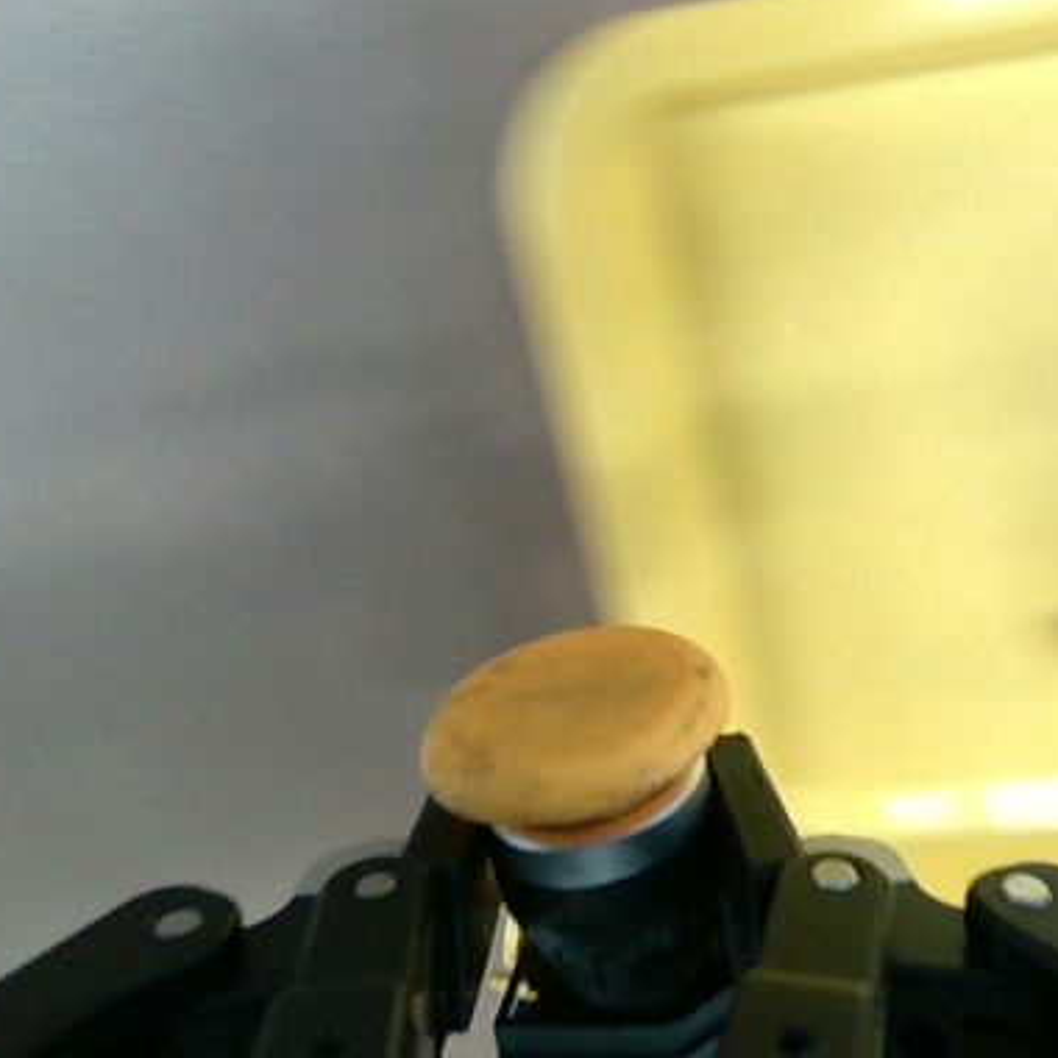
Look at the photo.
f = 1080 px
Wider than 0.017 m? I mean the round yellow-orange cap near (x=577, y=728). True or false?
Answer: true
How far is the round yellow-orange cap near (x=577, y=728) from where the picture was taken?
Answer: around 0.126 m
